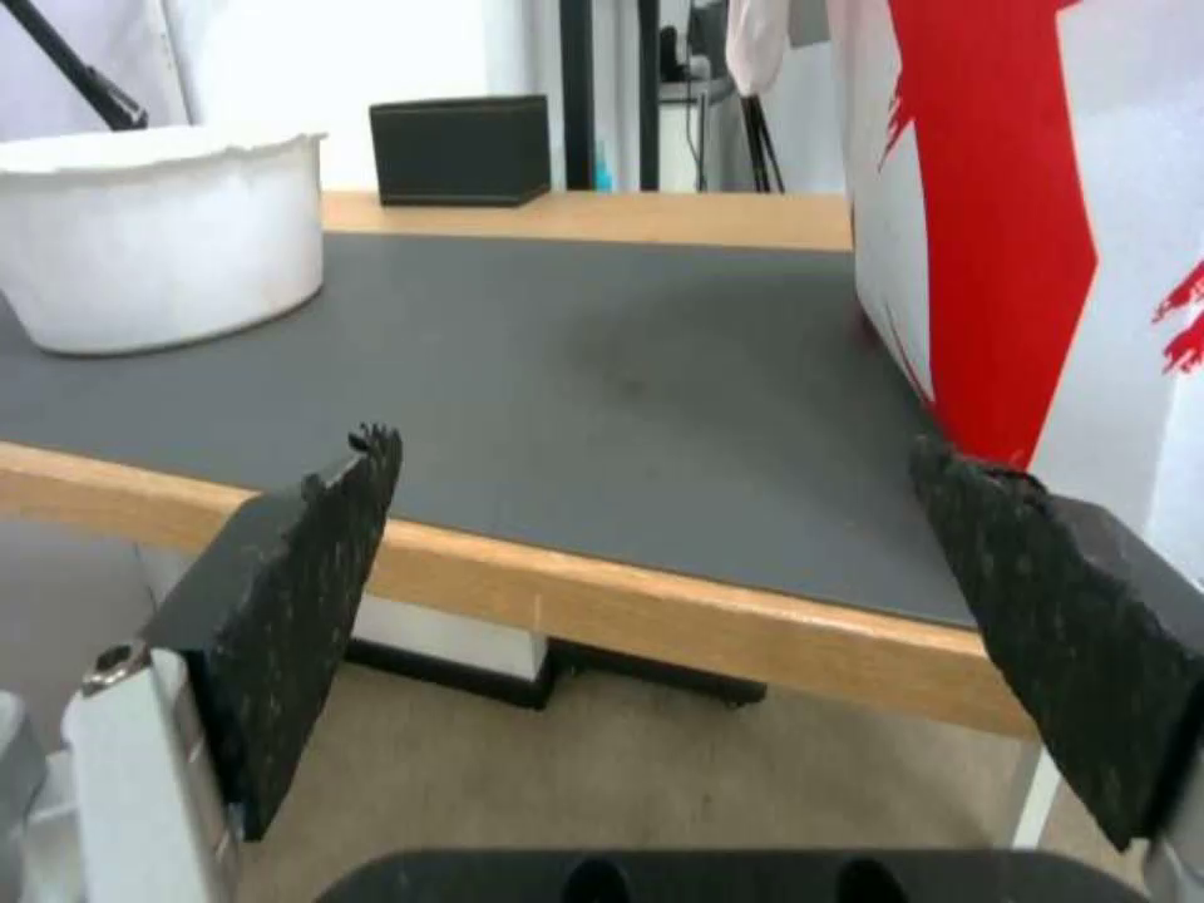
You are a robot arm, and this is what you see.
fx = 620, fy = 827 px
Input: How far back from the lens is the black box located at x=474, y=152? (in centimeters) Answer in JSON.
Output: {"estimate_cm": 75.2}
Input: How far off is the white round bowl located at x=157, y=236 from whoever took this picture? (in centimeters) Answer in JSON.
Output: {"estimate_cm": 36.6}
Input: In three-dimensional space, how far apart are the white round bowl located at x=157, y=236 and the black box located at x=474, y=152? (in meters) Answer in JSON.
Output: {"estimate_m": 0.440}
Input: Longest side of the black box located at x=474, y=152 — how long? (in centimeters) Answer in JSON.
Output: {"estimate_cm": 22.6}
